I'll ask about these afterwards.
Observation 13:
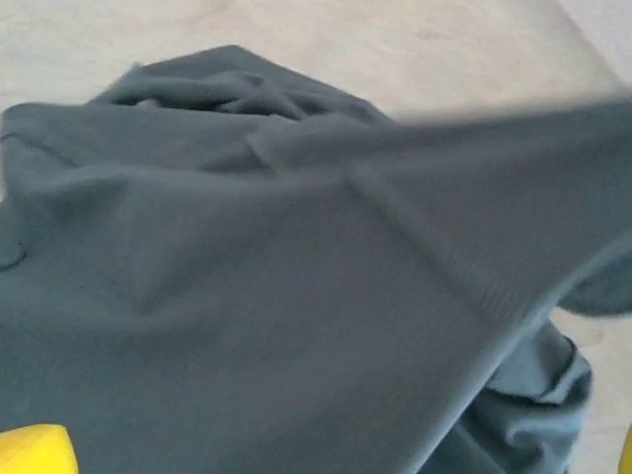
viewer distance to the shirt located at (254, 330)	6.7 inches
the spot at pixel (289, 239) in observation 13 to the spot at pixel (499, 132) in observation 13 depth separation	1.0 inches
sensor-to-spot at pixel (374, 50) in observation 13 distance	17.1 inches
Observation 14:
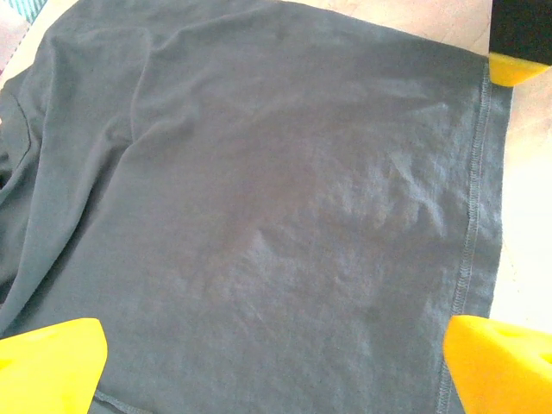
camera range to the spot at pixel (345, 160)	10.9 inches
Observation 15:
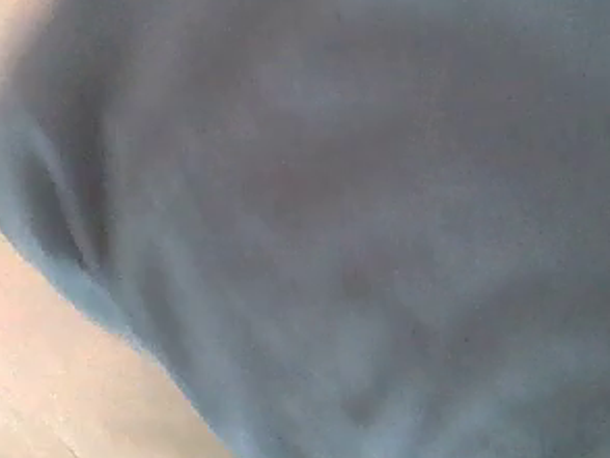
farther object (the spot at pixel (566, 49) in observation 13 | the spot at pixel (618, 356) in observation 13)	the spot at pixel (566, 49) in observation 13
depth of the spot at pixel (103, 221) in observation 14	13.0 inches
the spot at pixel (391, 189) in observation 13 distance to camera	6.0 inches
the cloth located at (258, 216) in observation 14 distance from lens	11.1 inches
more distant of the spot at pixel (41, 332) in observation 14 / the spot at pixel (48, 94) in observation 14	the spot at pixel (48, 94) in observation 14
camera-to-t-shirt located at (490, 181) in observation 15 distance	7.8 inches
